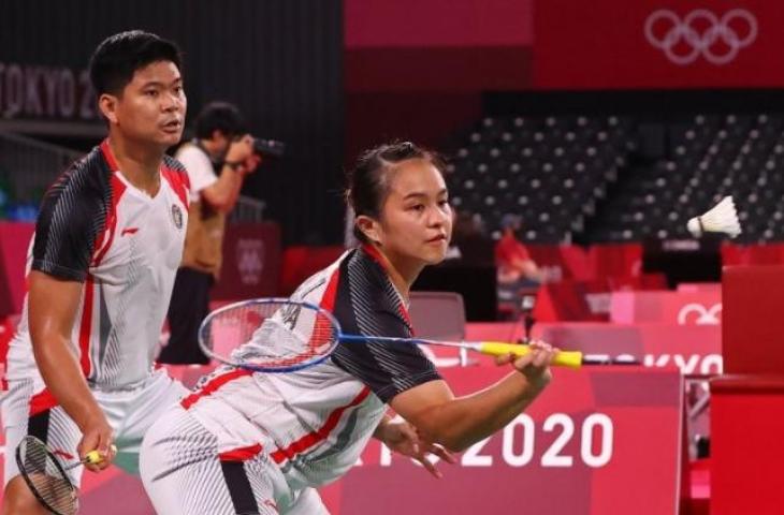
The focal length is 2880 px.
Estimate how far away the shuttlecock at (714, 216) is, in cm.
695.3
